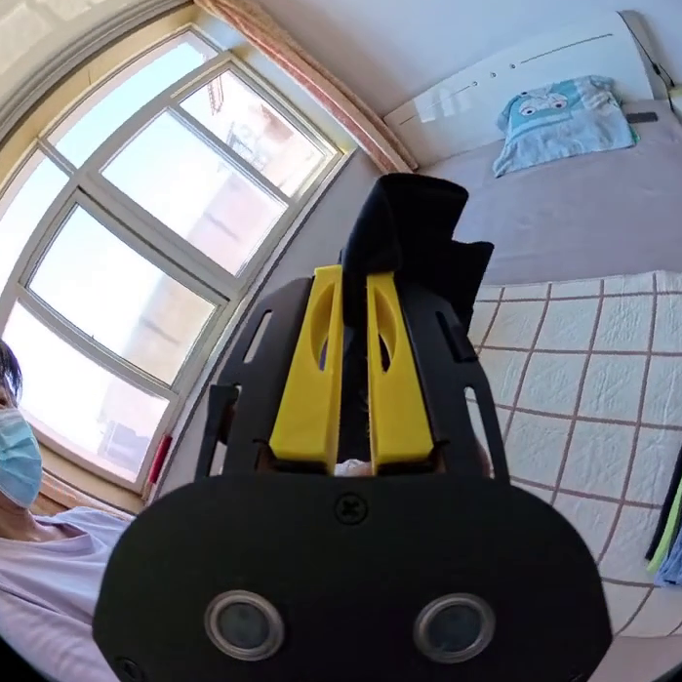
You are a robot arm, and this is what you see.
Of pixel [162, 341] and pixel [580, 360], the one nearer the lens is pixel [580, 360].
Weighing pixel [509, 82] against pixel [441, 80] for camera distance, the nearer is pixel [509, 82].
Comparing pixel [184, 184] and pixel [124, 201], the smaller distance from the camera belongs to pixel [124, 201].
